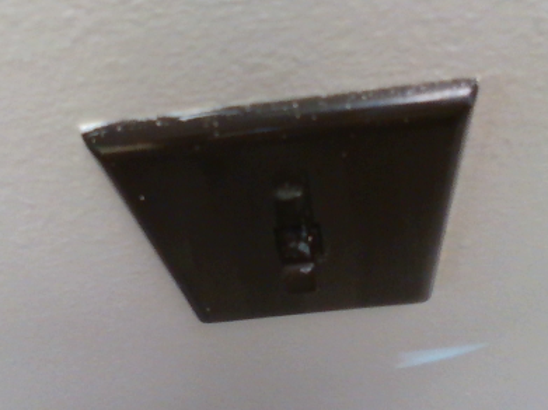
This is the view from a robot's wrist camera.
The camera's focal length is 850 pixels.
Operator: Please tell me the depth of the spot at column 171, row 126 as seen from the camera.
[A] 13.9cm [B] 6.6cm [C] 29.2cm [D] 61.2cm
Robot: A
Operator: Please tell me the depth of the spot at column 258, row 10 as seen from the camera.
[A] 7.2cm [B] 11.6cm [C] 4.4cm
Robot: B
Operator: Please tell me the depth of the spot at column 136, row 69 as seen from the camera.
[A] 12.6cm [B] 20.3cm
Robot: A
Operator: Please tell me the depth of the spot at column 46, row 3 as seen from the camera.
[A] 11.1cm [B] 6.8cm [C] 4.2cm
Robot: A
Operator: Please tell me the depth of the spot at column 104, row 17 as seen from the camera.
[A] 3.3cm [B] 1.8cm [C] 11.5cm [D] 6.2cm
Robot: C
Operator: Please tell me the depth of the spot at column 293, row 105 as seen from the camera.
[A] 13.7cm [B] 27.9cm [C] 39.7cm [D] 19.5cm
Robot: A
